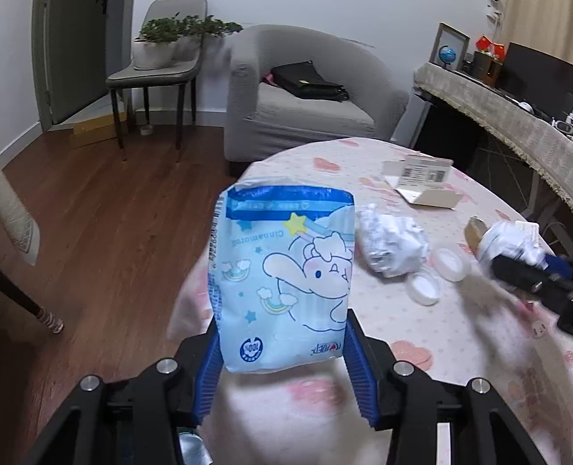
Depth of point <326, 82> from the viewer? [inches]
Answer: around 45.2 in
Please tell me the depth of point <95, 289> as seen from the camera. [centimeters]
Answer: around 66.7 cm
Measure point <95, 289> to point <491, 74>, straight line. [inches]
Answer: around 87.6 in
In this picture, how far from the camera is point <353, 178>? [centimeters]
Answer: around 28.4 cm
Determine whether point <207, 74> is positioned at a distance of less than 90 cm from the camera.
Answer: no
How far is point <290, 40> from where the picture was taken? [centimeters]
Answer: around 115.8 cm
